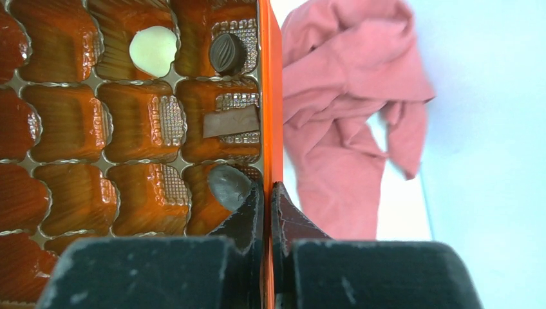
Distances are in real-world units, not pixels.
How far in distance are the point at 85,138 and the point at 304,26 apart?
0.267 metres

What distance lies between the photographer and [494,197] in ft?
1.366

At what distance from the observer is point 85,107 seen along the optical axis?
7.04 inches

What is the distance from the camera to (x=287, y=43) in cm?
34.3

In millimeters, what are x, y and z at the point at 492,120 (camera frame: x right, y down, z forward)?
(310, -50, 386)

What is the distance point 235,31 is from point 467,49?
37.3 cm

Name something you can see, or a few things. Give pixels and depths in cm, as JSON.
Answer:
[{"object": "brown bar", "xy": [230, 122], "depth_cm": 16.9}]

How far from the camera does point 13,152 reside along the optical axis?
0.170 m

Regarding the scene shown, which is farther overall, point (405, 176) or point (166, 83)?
point (405, 176)

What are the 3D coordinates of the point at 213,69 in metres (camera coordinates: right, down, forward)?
(-0.036, -0.054, 0.173)

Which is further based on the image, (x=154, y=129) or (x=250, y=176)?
(x=154, y=129)

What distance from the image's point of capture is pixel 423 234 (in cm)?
49.5

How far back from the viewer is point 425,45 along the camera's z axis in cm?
43.1

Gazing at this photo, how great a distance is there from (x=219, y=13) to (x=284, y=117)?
17.9 centimetres

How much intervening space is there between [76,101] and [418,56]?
411mm

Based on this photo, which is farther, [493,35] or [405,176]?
[405,176]

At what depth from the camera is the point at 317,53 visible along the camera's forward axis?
329mm

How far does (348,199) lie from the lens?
410 millimetres
